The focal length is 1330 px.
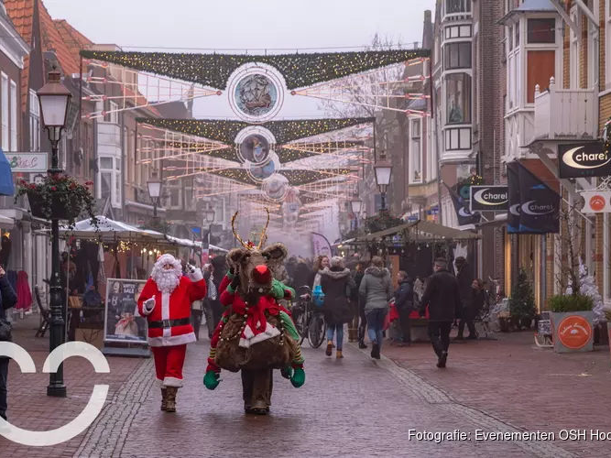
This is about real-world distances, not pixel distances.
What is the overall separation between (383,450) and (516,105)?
2326 centimetres

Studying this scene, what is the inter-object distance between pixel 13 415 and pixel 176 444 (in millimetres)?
2562

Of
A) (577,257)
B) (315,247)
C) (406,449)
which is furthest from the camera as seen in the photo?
(315,247)

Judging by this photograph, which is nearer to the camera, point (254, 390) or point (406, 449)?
point (406, 449)

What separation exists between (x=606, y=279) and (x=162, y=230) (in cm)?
2013

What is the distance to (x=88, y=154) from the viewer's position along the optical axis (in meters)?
62.4

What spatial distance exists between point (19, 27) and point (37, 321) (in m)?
11.7

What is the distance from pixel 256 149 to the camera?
4440 cm

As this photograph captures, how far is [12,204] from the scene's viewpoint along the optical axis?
125 feet

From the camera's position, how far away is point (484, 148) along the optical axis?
41721 mm

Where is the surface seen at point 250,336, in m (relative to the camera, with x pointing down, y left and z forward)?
(1.10, 0.56, 13.64)

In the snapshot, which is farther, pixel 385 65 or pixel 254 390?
pixel 385 65

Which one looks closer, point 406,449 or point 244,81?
point 406,449

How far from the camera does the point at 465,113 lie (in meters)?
44.3

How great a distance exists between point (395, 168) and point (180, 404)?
6240cm

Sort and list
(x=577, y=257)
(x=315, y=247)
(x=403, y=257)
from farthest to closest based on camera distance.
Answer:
(x=315, y=247), (x=403, y=257), (x=577, y=257)

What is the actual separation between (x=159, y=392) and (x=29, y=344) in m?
9.19

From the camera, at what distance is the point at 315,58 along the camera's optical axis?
1301 inches

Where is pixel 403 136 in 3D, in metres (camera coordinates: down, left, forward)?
(-4.94, -5.26, 71.53)

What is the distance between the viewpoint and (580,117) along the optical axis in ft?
90.4

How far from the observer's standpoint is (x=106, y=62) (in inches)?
1335

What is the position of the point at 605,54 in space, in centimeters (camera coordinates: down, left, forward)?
(-357, -614, 2729)

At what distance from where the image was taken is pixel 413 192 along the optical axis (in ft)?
203
